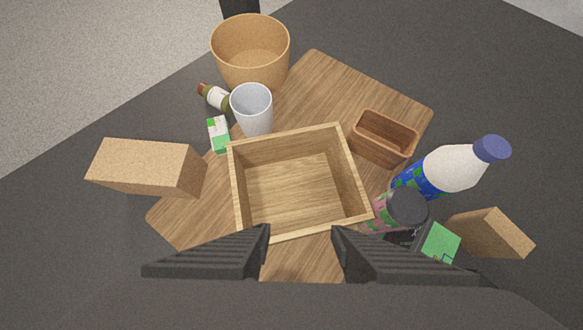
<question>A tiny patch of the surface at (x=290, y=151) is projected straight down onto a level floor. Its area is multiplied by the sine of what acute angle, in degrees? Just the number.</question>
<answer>0</answer>
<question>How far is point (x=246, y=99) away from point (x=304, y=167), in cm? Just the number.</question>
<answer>17.1</answer>
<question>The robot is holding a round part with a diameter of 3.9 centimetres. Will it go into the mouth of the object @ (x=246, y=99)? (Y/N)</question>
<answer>Y</answer>
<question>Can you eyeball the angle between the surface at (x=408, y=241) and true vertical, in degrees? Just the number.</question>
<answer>1</answer>
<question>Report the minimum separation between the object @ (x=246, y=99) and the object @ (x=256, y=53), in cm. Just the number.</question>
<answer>5.6</answer>
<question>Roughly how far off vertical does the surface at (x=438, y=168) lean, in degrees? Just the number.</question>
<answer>26</answer>
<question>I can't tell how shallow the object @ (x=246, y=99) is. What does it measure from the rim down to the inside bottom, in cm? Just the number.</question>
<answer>10.5</answer>
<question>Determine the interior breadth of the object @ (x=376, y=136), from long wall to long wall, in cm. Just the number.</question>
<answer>5.6</answer>
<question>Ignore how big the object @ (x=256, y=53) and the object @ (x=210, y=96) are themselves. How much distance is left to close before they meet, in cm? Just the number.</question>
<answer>2.0</answer>
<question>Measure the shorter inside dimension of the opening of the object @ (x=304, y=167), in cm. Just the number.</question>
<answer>14.1</answer>
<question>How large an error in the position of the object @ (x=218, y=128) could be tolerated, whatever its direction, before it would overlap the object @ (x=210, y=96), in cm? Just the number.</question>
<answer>0.9</answer>
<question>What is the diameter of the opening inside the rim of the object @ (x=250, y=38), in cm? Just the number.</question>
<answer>16.0</answer>
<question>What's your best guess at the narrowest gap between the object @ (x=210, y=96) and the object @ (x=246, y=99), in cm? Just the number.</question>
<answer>4.5</answer>
